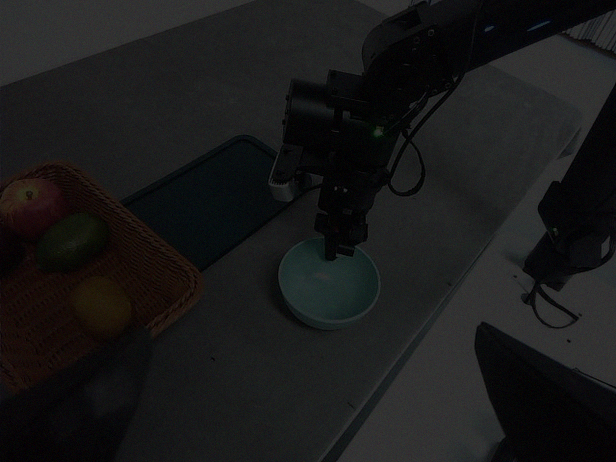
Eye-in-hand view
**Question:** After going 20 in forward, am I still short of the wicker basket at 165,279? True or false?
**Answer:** False

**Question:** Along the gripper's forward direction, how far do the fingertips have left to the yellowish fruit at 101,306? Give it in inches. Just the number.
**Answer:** 11.4

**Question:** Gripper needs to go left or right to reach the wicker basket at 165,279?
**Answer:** left

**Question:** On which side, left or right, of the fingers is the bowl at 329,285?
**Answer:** right

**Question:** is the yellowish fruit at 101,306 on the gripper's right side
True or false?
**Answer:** False

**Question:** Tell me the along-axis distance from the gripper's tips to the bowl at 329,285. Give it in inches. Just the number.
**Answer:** 15.5

